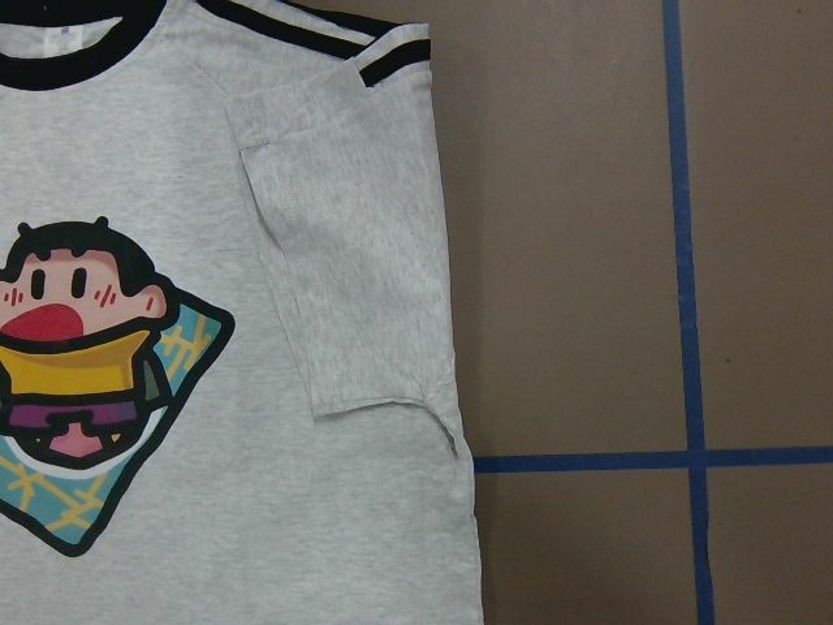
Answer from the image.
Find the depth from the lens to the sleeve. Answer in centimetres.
37.5 cm
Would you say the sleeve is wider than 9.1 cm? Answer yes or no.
yes
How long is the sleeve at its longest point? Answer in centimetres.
20.7 cm
